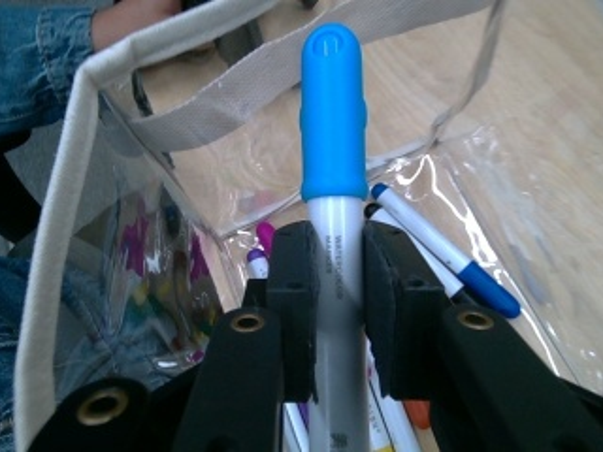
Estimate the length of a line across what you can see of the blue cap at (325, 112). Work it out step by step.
Actual size ≈ 1.9 cm
Edges: (300, 112), (366, 112)
Size in the image = 366 − 300 = 66 px
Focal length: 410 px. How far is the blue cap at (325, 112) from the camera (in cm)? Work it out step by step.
Distance from the camera = focal length × actual size ÷ size in the image = 410 × 1.9 ÷ 66 = 11.8 cm
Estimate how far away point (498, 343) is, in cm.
6.4
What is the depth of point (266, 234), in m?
0.32
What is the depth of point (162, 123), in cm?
16.2
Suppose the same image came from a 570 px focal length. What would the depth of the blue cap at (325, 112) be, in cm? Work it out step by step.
Distance from the camera = focal length × actual size ÷ size in the image = 570 × 1.9 ÷ 66 = 16.4 cm
